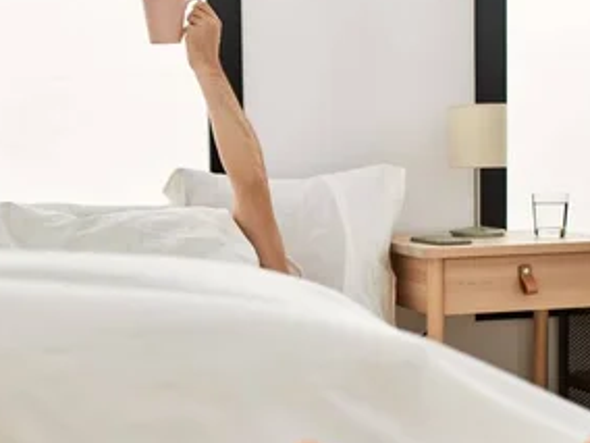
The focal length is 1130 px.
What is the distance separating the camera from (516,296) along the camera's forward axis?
8.70 feet

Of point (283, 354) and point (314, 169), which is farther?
point (314, 169)

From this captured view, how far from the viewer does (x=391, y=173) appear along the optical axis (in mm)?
2886

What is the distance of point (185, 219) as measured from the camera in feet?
6.91

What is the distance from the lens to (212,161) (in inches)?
115

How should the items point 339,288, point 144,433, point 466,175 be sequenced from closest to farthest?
point 144,433
point 339,288
point 466,175

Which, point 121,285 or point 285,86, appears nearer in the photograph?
point 121,285

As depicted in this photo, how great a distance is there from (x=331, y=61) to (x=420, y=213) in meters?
0.48

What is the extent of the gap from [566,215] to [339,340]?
6.68ft

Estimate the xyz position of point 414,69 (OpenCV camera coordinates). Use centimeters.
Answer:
(32, -41, 310)

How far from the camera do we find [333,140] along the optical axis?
3.03m

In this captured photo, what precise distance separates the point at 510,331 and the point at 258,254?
1.18m

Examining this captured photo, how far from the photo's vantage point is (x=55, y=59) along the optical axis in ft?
9.33

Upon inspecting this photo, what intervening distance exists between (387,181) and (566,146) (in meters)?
0.66

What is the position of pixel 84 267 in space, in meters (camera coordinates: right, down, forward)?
(-0.21, 0.05, 1.12)

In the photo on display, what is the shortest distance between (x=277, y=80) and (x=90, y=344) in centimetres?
204

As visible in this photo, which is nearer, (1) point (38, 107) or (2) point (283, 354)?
(2) point (283, 354)

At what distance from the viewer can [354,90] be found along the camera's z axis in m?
3.04

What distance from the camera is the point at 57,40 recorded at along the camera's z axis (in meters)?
2.85

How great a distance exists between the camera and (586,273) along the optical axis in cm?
270

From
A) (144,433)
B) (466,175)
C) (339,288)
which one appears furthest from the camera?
(466,175)

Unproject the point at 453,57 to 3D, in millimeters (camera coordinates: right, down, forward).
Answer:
(426, -442, 3139)

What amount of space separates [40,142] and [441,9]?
1137 millimetres
